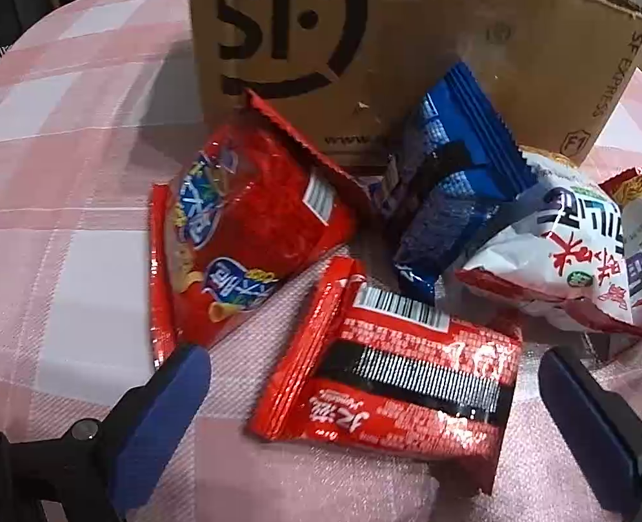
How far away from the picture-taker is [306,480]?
0.114m

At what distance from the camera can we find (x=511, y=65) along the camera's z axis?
0.131 meters

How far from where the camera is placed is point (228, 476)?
11.3cm

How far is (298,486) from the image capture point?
112mm

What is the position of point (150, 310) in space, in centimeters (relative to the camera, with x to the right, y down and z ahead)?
(-6.7, 2.0, 14.4)

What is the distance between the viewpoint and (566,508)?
0.334 ft

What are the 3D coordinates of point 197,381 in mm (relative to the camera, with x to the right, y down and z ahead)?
(-36, 35, 107)

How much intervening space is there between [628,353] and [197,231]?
0.180 meters

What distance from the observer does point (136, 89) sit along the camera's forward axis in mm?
224

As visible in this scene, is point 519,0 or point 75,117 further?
point 75,117

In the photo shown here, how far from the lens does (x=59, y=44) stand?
0.895ft

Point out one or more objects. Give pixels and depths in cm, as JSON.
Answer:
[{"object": "blue packet", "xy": [448, 190], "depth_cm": 11.2}, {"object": "box", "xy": [384, 28], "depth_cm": 11.9}, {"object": "barcode", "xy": [402, 308], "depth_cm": 11.9}, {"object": "red chips bag", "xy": [248, 228], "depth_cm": 11.4}, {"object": "pink checked tablecloth", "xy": [61, 137], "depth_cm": 19.9}]

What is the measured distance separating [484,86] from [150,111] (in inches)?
7.25

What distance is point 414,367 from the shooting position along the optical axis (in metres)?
0.109

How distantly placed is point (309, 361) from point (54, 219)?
14.8cm

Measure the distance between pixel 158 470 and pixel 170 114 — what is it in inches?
7.50

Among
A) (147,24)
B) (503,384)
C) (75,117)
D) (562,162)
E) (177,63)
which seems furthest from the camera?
(147,24)

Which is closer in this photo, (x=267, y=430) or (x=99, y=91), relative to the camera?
(x=267, y=430)
